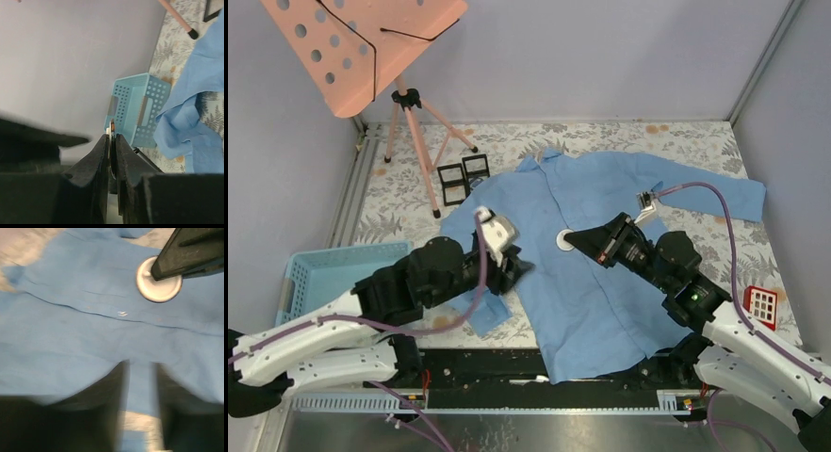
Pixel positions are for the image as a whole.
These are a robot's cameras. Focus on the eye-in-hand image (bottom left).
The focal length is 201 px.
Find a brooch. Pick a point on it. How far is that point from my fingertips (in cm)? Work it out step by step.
Where the fingertips would meet: at (138, 367), depth ~ 14.9 cm
Brooch: at (158, 288), depth ~ 18.6 cm
Ahead = object depth - fingertip depth = 18.6 - 14.9 = 3.7 cm
Right of the fingertips ~ 1.8 cm
Down from the fingertips ~ -6.8 cm
Total distance = sqrt(ahead**2 + right**2 + down**2) = sqrt(3.7**2 + 1.8**2 + (-6.8)**2) = 7.9 cm
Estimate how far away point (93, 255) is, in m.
0.560
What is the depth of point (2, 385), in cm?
41.2
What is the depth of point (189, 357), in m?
0.420
